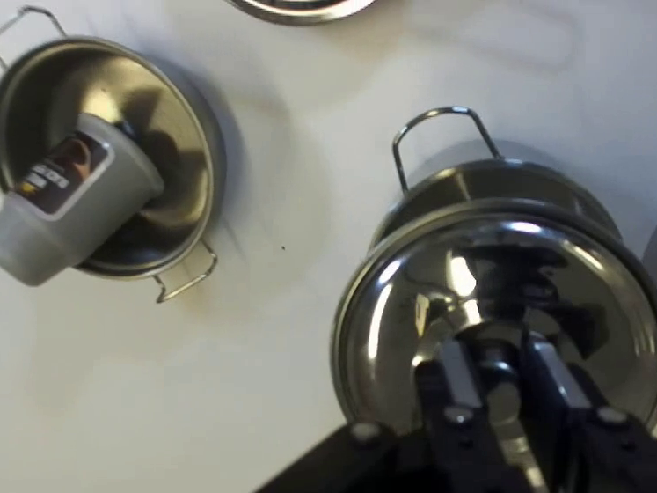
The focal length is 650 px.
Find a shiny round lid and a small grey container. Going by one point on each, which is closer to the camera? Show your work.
Shiny round lid: pixel (418, 265), depth ≈ 18.4 cm
Small grey container: pixel (101, 202), depth ≈ 26.7 cm
Compare the depths: 18.4 < 26.7
Closer: shiny round lid
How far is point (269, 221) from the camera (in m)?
0.310
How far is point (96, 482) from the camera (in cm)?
40.1
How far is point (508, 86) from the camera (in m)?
0.270
